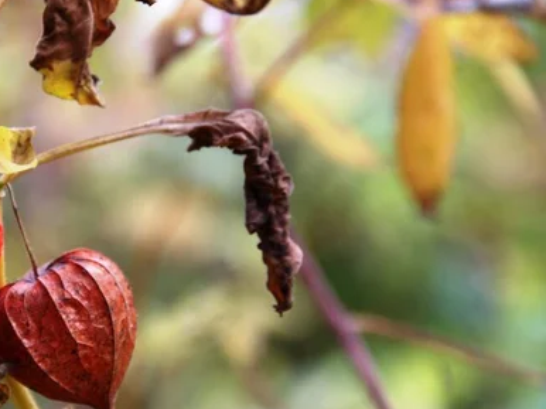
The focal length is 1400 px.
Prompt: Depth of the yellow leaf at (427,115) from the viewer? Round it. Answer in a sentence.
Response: The estimated depth of the yellow leaf at (427,115) from the camera is 59 centimetres.

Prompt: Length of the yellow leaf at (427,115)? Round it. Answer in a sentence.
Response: The longest measurement of the yellow leaf at (427,115) is around 8 centimetres.

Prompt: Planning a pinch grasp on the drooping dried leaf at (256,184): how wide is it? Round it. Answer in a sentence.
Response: A gripper closing on the drooping dried leaf at (256,184) needs an opening of about 1 centimetre.

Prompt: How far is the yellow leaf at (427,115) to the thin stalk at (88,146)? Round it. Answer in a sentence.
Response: The vector from the yellow leaf at (427,115) to the thin stalk at (88,146) has a length of 30 centimetres.

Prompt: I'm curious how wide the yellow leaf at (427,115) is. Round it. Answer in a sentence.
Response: The yellow leaf at (427,115) measures 2 centimetres across.

